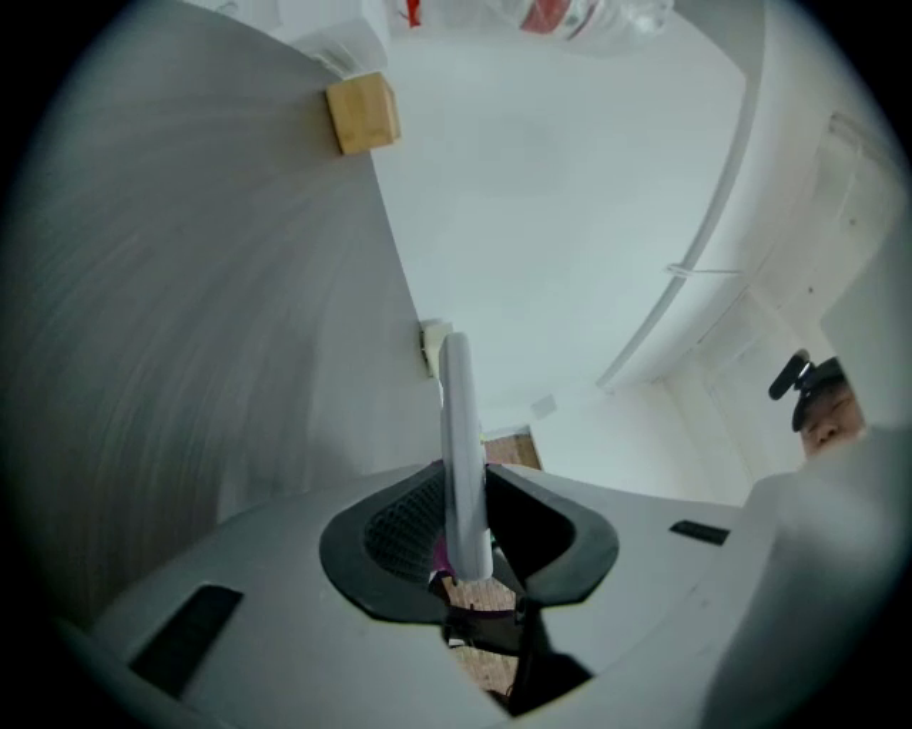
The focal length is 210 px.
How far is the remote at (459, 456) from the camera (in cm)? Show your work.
Physical size ≈ 2.1 cm
Opposite edges: (442, 458), (483, 455)
Size in the image = sqrt((483 - 442)^2 + (458 - 455)^2) = 41 px
Depth = focal length * physical size / size in the image = 210 * 2.1 / 41 = 10.8 cm
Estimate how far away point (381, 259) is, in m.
0.421
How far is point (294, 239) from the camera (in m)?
0.148
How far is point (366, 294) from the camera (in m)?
0.320
